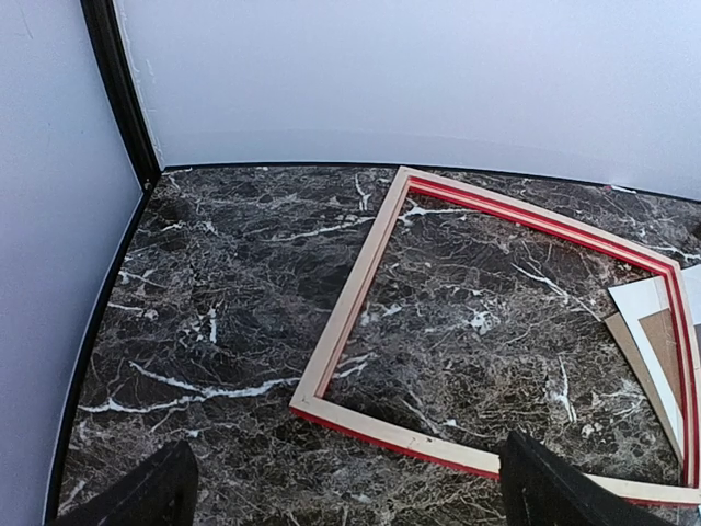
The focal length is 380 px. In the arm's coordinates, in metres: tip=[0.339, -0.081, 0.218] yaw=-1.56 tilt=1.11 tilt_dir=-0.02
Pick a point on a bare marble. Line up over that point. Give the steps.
Bare marble: at (480, 340)
Spot straight below the gripper: (330, 505)
Gap right in the image ≈ 0.145 m
Gap up in the image ≈ 0.146 m
Image right, in the arm's axes = (cos(yaw), sin(yaw)) = (cos(-1.56), sin(-1.56)) = (0.011, -1.000)
Image up, in the arm's axes = (-sin(yaw), cos(yaw)) = (1.000, 0.011)
Move = gap right * image right + gap up * image up = 0.145 * (0.011, -1.000) + 0.146 * (1.000, 0.011) = (0.148, -0.143) m
Target = tip + move = (0.339, -0.081) + (0.148, -0.143) = (0.487, -0.224) m
Distance to move = sqrt(0.148^2 + (-0.143)^2) = 0.206 m
Lined up already (within 0.02 m)? 0.206 >= 0.02, so no
